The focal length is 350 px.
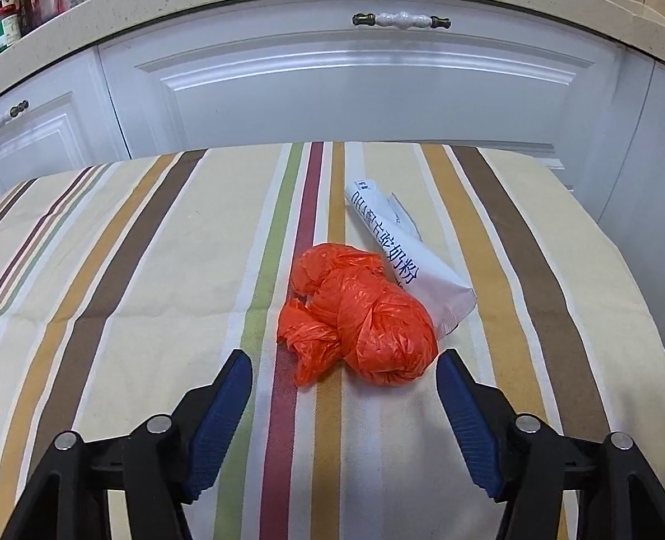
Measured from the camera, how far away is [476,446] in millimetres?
77

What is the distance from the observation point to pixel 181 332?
0.181m

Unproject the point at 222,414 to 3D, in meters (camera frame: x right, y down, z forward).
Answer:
(-0.032, 0.042, 0.091)

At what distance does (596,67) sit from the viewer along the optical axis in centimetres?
36.1

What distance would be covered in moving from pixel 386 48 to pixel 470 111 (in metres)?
0.155

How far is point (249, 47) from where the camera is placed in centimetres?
34.8

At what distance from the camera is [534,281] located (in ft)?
0.628

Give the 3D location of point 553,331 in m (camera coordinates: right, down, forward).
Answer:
(0.125, 0.035, 0.165)

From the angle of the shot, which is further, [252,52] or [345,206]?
[252,52]

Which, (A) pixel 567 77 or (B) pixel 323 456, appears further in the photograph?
(A) pixel 567 77

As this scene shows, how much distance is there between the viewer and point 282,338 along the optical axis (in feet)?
0.516

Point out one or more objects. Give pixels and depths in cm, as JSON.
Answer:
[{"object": "striped tablecloth", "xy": [120, 266], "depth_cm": 22.2}, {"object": "crumpled orange plastic bag", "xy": [360, 322], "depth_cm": 13.4}]

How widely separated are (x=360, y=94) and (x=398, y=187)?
0.214 meters

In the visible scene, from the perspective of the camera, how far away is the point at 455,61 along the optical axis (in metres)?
0.376

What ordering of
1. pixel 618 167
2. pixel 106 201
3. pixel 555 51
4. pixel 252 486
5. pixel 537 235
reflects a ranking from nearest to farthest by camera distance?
1. pixel 252 486
2. pixel 537 235
3. pixel 106 201
4. pixel 555 51
5. pixel 618 167

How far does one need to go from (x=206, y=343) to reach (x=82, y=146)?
43.0 cm

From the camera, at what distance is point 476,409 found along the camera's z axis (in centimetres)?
8.2

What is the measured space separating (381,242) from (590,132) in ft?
1.836
